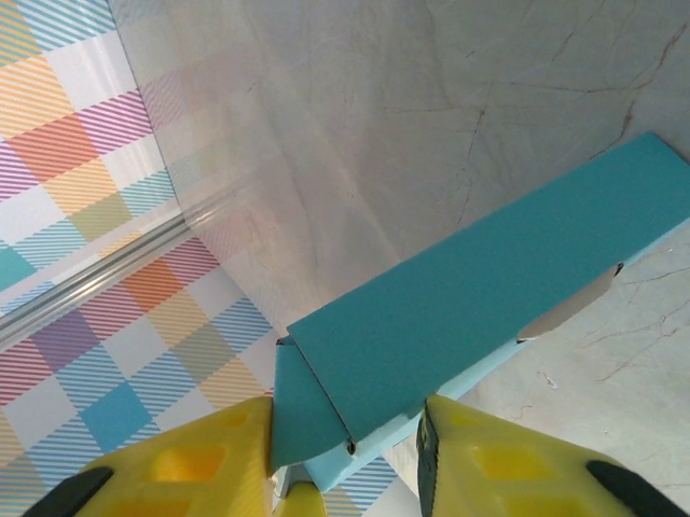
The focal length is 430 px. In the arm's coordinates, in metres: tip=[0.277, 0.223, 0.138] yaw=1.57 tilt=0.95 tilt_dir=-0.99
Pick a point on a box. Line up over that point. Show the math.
Box: pixel (485, 291)
Going straight down, the gripper lands at: (346, 419)
Gap right in the picture ≈ 0.002 m
Gap up in the picture ≈ 0.011 m
Picture right, in the arm's axes = (cos(yaw), sin(yaw)) = (cos(1.57), sin(1.57)) = (0.001, 1.000)
Picture up, in the arm's axes = (-sin(yaw), cos(yaw)) = (-1.000, 0.001)
Move = gap right × picture right + gap up × picture up = 0.002 × (0.001, 1.000) + 0.011 × (-1.000, 0.001) = (-0.011, 0.002) m
New position = tip + move = (0.277, 0.223) + (-0.011, 0.002) = (0.266, 0.225) m
Length of the move = √((-0.011)² + 0.002²) = 0.011 m
Lined up before the move (within 0.02 m)? 0.011 < 0.02, so yes
